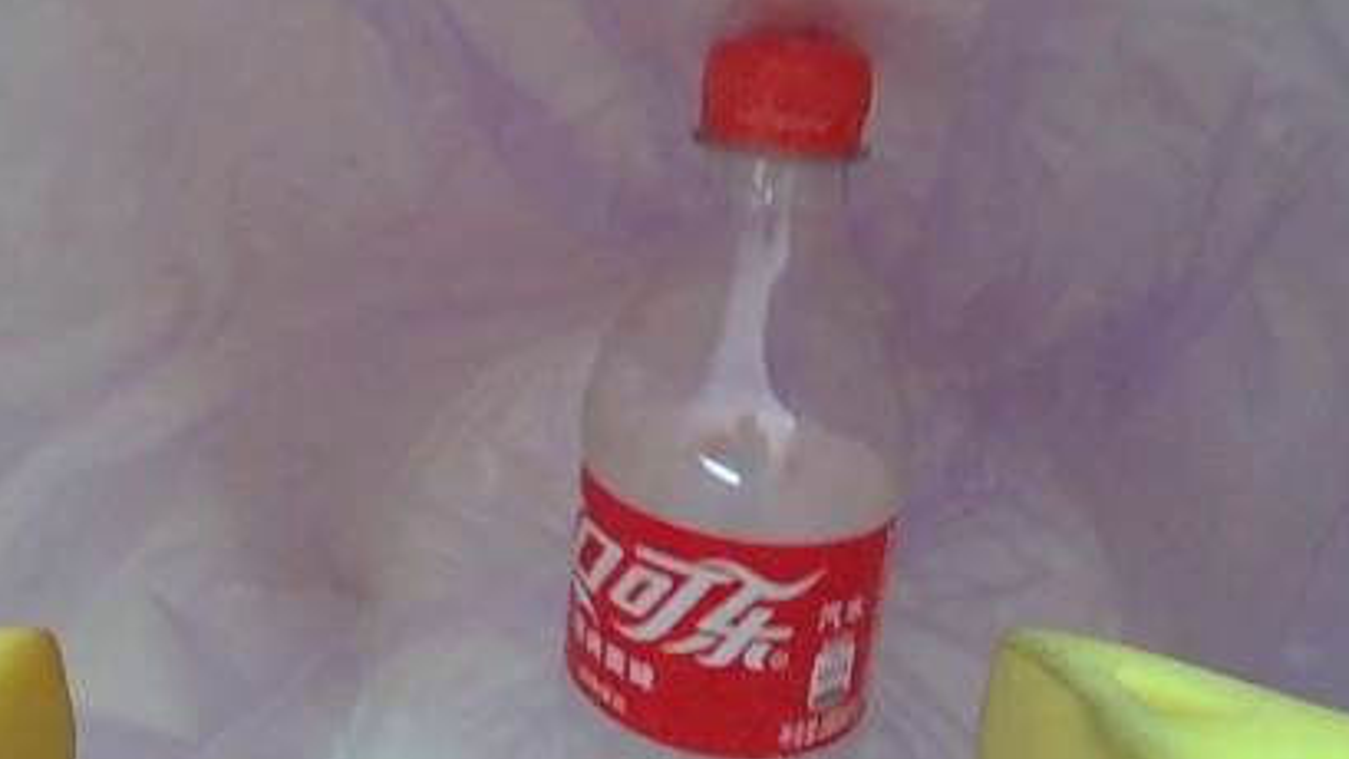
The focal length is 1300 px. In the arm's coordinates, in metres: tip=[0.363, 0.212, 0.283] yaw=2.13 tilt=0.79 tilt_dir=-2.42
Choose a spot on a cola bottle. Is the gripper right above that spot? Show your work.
Cola bottle: at (740, 579)
Spot straight below the gripper: (661, 666)
Error right in the image: about 0.015 m
Error up in the image: about 0.014 m
Image right, in the arm's axes = (cos(yaw), sin(yaw)) = (cos(2.13), sin(2.13)) = (-0.531, 0.848)
Image up, in the arm's axes = (-sin(yaw), cos(yaw)) = (-0.848, -0.531)
Move = error right * image right + error up * image up = 0.015 * (-0.531, 0.848) + 0.014 * (-0.848, -0.531) = (-0.020, 0.005) m
Target = tip + move = (0.363, 0.212) + (-0.020, 0.005) = (0.343, 0.217) m
Distance to move = sqrt((-0.020)^2 + 0.005^2) = 0.021 m
Lined up (within 0.02 m)? 0.021 >= 0.02, so no
